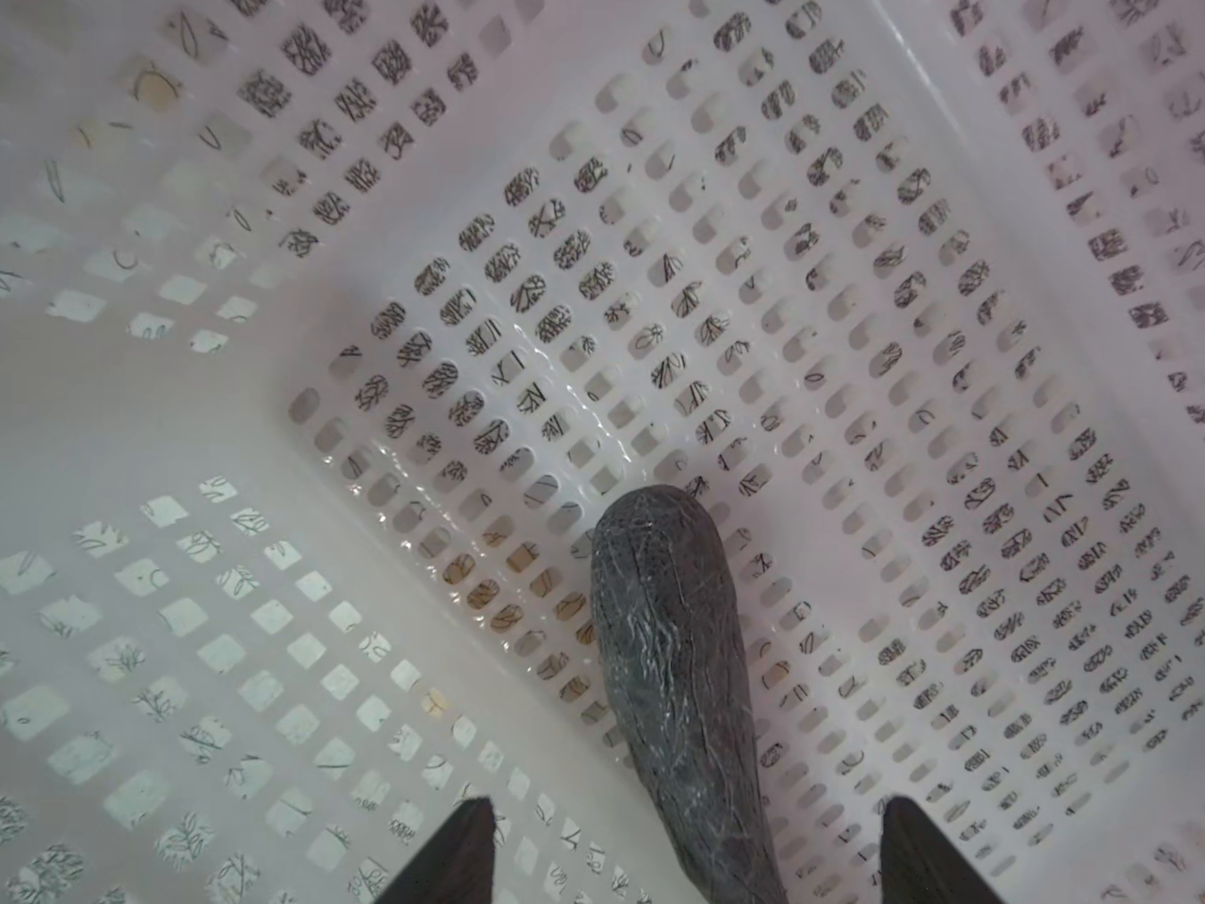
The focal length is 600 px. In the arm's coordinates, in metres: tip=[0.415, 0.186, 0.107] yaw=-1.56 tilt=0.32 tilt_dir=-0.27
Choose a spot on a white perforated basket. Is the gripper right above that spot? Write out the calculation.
White perforated basket: pixel (1049, 284)
Where the gripper would land: (661, 682)
Gap right in the image ≈ 0.114 m
Gap up in the image ≈ 0.093 m
Image right, in the arm's axes = (cos(yaw), sin(yaw)) = (cos(-1.56), sin(-1.56)) = (0.011, -1.000)
Image up, in the arm's axes = (-sin(yaw), cos(yaw)) = (1.000, 0.011)
Move = gap right × image right + gap up × image up = 0.114 × (0.011, -1.000) + 0.093 × (1.000, 0.011) = (0.094, -0.113) m
Goal = tip + move = (0.415, 0.186) + (0.094, -0.113) = (0.509, 0.073) m
Distance to move = √(0.094² + (-0.113)²) = 0.147 m
Lined up (within 0.02 m)? 0.147 ≥ 0.02, so no
